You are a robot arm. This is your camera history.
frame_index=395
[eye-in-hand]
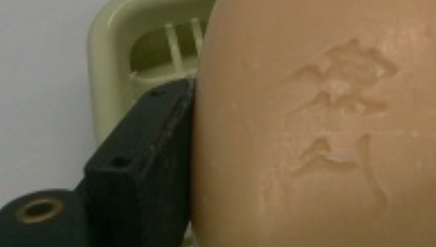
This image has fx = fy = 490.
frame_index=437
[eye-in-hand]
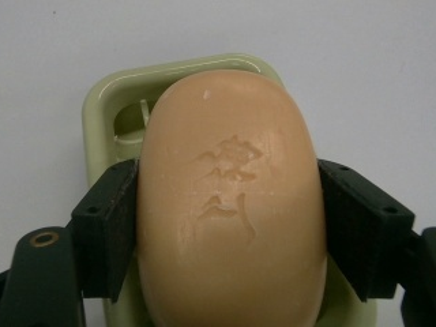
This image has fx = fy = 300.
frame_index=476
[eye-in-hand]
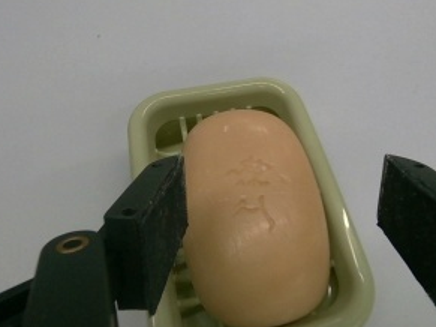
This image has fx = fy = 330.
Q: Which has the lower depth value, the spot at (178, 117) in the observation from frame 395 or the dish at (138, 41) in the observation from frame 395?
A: spot at (178, 117) in the observation from frame 395
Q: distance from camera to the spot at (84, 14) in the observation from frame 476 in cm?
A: 23.0
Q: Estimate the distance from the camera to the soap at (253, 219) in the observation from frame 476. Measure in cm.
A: 11.4
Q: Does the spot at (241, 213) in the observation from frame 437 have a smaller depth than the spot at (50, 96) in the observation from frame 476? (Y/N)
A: Y.
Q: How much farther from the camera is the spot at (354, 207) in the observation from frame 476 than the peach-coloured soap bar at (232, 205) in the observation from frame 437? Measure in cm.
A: 8.9
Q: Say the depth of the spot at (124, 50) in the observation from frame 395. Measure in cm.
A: 16.1
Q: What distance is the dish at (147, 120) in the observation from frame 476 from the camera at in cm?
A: 15.4
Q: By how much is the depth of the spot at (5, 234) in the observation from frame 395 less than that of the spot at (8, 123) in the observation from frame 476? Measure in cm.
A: 12.3
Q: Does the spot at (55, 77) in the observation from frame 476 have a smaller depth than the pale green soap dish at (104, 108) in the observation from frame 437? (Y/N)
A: N.
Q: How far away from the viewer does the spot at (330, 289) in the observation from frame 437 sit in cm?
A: 8.7
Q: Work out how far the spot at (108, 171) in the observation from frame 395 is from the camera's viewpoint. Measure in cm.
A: 7.0
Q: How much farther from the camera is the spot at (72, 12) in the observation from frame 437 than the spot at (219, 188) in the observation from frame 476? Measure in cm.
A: 5.3
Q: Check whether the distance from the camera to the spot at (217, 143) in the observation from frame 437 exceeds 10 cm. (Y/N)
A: N.
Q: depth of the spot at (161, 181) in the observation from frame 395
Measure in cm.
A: 7.7
